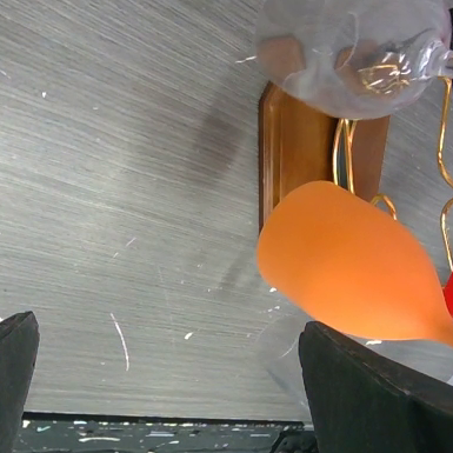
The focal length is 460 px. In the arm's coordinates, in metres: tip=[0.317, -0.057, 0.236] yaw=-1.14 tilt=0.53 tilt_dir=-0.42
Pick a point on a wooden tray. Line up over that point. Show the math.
Wooden tray: at (295, 135)
Going straight down, the gripper lands at: (42, 143)
Error right in the picture ≈ 0.208 m
Error up in the picture ≈ -0.011 m
Picture right, in the arm's axes = (cos(yaw), sin(yaw)) = (cos(-1.14), sin(-1.14)) = (0.418, -0.909)
Picture up, in the arm's axes = (-sin(yaw), cos(yaw)) = (0.909, 0.418)
Move = error right × picture right + error up × picture up = 0.208 × (0.418, -0.909) + (-0.011) × (0.909, 0.418) = (0.077, -0.194) m
New position = tip + move = (0.317, -0.057) + (0.077, -0.194) = (0.394, -0.251) m
Distance to move = √(0.077² + (-0.194)²) = 0.209 m
Lined up before the move (within 0.02 m)? 0.209 ≥ 0.02, so no
